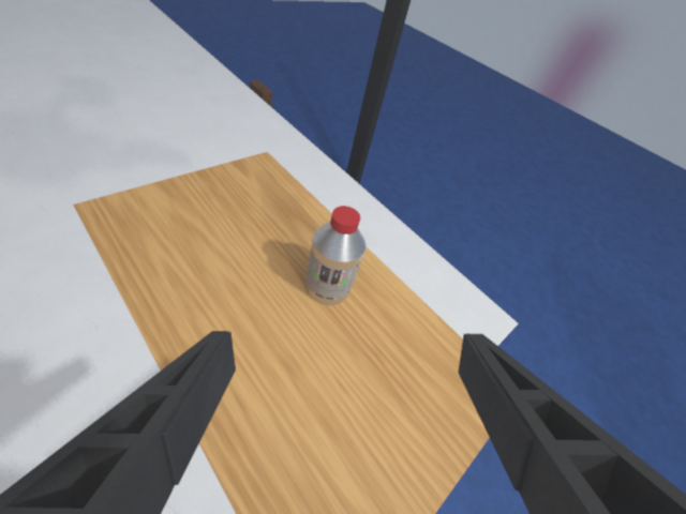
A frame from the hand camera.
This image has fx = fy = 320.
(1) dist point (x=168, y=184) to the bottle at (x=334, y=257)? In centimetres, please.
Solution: 32.0cm
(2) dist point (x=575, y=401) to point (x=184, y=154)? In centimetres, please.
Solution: 171.4cm
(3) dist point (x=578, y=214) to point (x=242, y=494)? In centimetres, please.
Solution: 279.0cm
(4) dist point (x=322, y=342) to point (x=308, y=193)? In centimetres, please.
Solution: 26.7cm
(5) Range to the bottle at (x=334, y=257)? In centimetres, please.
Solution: 34.0cm
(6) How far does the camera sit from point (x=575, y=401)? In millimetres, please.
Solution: 1384mm
